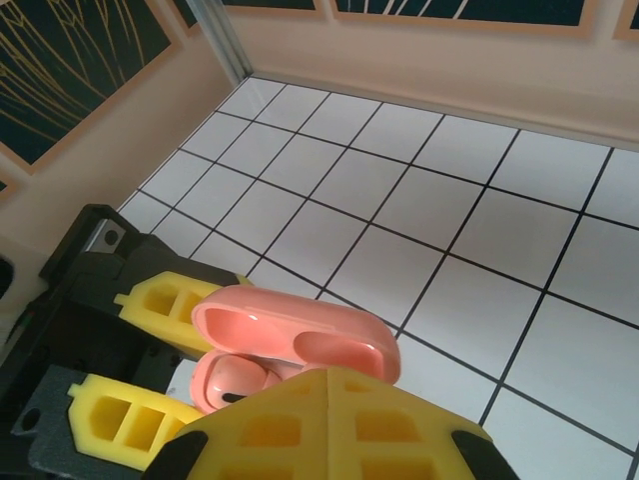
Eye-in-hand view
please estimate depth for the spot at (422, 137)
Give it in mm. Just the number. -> 529
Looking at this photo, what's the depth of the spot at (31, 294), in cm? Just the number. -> 13.5
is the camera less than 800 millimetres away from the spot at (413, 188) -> Yes
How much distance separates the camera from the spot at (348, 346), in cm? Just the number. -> 10.3
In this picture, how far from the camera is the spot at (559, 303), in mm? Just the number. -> 363
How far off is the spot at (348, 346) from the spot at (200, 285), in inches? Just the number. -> 2.2
